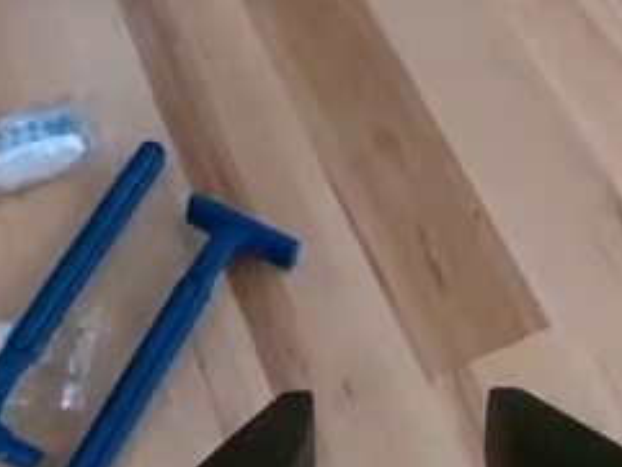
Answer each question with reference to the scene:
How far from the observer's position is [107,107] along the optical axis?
30.9 cm

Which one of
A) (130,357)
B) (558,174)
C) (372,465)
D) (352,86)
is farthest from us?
(352,86)

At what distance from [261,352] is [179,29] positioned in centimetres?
13.5

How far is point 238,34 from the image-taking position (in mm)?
320

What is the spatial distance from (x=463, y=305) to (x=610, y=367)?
0.159ft

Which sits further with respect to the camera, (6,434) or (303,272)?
(303,272)

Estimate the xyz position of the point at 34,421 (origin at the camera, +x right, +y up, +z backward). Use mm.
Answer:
(-84, -58, -254)

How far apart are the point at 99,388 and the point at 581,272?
0.157 metres

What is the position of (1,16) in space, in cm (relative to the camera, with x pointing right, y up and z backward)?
(-12.1, 8.4, -33.2)

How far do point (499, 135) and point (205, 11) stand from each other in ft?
0.403

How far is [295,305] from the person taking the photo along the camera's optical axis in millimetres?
267

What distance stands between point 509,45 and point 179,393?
0.567 ft

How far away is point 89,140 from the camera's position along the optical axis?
0.986 ft

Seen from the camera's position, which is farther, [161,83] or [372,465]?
[161,83]

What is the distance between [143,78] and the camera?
0.314m

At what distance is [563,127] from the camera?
0.291 meters

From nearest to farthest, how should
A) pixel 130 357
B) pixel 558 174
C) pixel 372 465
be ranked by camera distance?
pixel 372 465, pixel 130 357, pixel 558 174

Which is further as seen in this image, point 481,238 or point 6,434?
point 481,238

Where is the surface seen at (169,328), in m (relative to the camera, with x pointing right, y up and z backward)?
(-0.043, -0.029, -0.254)

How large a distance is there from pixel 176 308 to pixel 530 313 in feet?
0.362

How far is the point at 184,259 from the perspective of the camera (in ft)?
0.911

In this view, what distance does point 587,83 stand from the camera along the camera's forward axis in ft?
0.982

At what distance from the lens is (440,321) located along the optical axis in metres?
0.262
